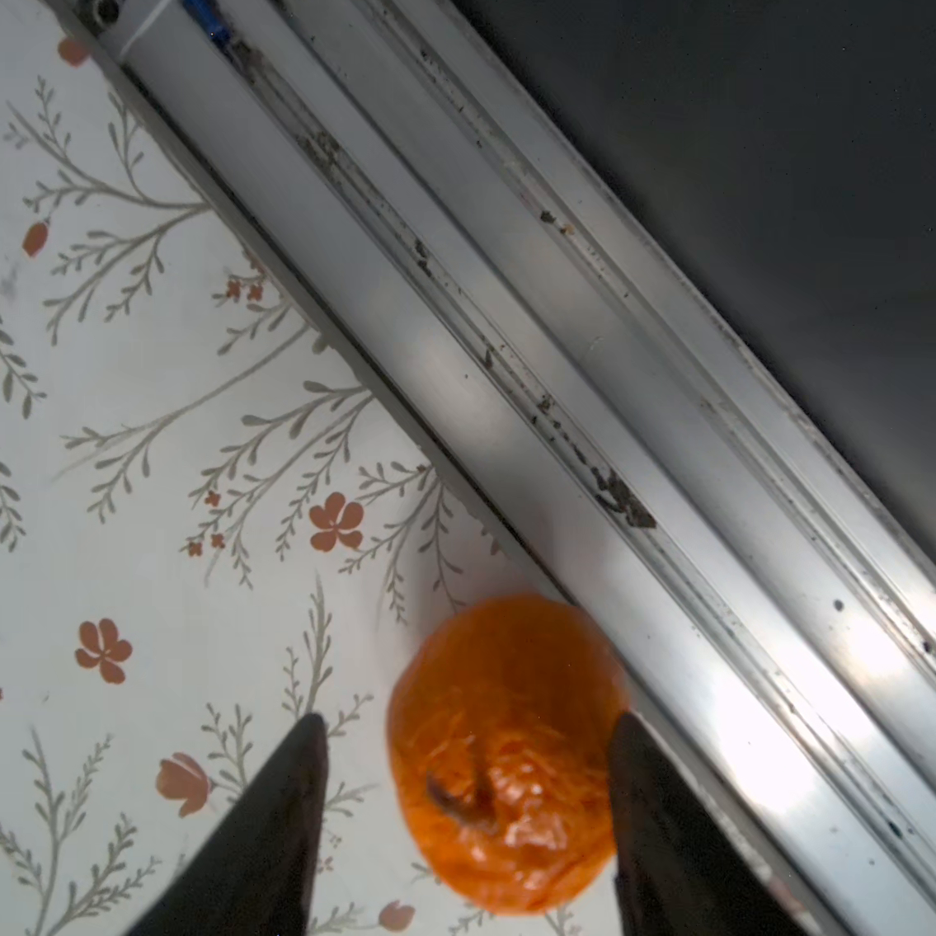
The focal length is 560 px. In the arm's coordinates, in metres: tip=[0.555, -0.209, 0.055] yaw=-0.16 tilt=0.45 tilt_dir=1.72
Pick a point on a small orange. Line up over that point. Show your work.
Small orange: pixel (504, 761)
Where the gripper would land: (466, 746)
Offset right in the picture ~ 0.006 m
Offset up in the picture ~ -0.001 m
Picture right, in the arm's axes = (cos(yaw), sin(yaw)) = (cos(-0.16), sin(-0.16)) = (0.987, -0.159)
Picture up, in the arm's axes = (-sin(yaw), cos(yaw)) = (0.159, 0.987)
Move = offset right * picture right + offset up * picture up = 0.006 * (0.987, -0.159) + (-0.001) * (0.159, 0.987) = (0.006, -0.002) m
Goal = tip + move = (0.555, -0.209) + (0.006, -0.002) = (0.561, -0.211) m
Length of the move = sqrt(0.006**2 + (-0.002)**2) = 0.006 m
Lined up already (within 0.02 m)? 0.006 < 0.02, so yes
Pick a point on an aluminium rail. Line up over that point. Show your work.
Aluminium rail: pixel (563, 376)
Where the gripper would land: (466, 746)
Offset right in the picture ~ 0.017 m
Offset up in the picture ~ 0.062 m
Picture right, in the arm's axes = (cos(yaw), sin(yaw)) = (cos(-0.16), sin(-0.16)) = (0.987, -0.159)
Picture up, in the arm's axes = (-sin(yaw), cos(yaw)) = (0.159, 0.987)
Move = offset right * picture right + offset up * picture up = 0.017 * (0.987, -0.159) + 0.062 * (0.159, 0.987) = (0.027, 0.058) m
Goal = tip + move = (0.555, -0.209) + (0.027, 0.058) = (0.582, -0.151) m
Length of the move = sqrt(0.027**2 + 0.058**2) = 0.064 m
Lined up already (within 0.02 m)? 0.064 >= 0.02, so no
